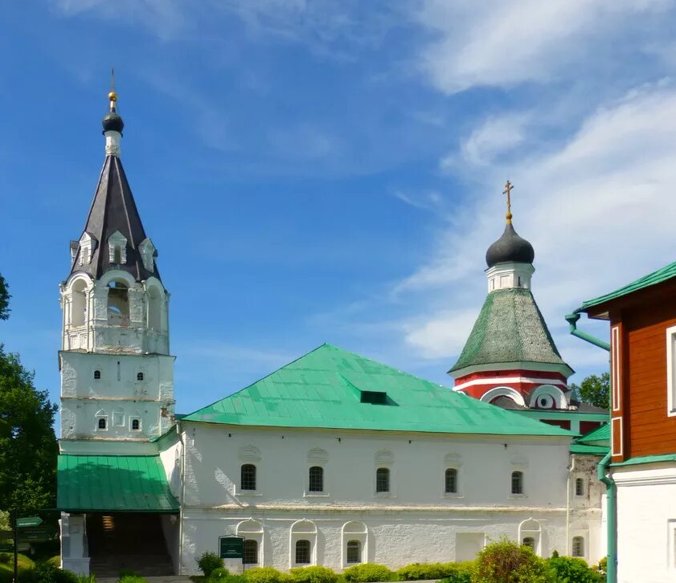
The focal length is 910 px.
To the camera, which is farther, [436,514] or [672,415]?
[436,514]

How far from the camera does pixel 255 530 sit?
2807cm

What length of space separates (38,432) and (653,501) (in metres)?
35.5

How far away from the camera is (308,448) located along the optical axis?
29.2 meters

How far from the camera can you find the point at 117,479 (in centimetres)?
3011

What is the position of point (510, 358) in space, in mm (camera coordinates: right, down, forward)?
(7636, 2985, 40425)

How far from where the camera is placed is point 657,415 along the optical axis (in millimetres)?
13987

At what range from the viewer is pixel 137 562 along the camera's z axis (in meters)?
28.5

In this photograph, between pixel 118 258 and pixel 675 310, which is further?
pixel 118 258

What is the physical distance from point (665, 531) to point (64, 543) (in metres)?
19.0

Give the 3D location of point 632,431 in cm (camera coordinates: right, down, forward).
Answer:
(470, 224, 1455)

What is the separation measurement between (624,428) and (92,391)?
23.7 metres

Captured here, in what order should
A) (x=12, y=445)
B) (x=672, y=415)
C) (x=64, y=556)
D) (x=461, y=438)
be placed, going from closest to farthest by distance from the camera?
(x=672, y=415) < (x=64, y=556) < (x=461, y=438) < (x=12, y=445)

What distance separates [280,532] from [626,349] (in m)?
16.4

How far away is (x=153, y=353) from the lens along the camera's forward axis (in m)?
34.5

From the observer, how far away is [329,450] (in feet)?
96.4

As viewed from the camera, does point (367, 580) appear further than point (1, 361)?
No

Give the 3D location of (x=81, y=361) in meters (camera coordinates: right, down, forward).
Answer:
(-9.59, 2.63, 33.79)

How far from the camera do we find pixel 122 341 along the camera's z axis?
34258mm

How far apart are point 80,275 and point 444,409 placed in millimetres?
14429

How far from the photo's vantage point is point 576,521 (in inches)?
1244

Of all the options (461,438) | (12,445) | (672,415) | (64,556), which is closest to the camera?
(672,415)

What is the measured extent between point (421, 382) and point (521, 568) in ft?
60.5
